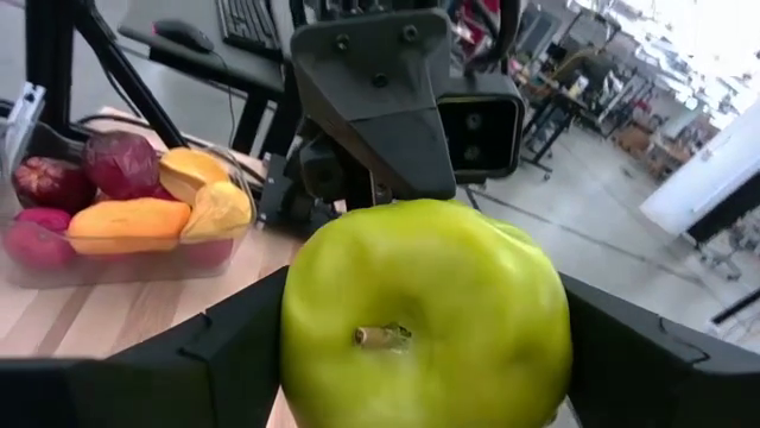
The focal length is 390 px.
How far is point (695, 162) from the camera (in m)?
5.35
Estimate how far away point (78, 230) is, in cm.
39.7
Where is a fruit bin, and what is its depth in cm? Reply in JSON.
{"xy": [198, 259], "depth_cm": 48.8}
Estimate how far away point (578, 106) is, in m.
4.54
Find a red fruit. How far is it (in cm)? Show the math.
Pixel: (120, 156)
Endpoints: (121, 131), (121, 199)
Apparent size = 199 − 131 = 68 px
Physical size ≈ 8.4 cm
Depth = focal length × physical size ÷ apparent size = 390 × 8.4 ÷ 68 = 48.2 cm
